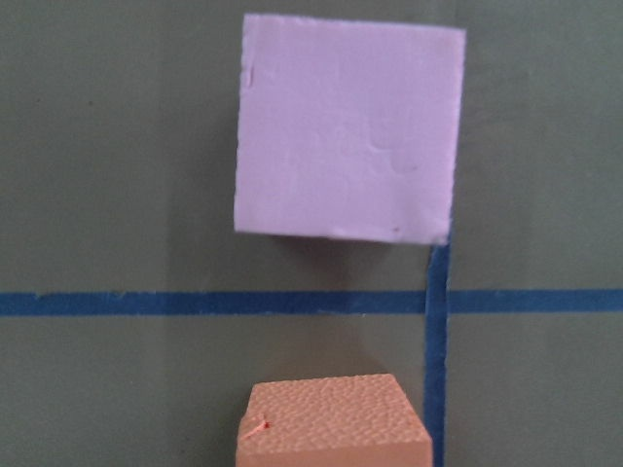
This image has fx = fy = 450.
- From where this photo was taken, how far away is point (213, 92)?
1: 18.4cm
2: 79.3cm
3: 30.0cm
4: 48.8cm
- 1
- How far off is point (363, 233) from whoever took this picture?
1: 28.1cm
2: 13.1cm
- 2
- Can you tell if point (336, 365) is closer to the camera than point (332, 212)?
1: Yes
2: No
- 2
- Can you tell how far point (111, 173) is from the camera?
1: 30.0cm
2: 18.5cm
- 2
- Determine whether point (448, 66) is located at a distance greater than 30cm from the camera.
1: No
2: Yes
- 1
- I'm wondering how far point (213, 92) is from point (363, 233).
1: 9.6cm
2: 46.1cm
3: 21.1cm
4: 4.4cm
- 1
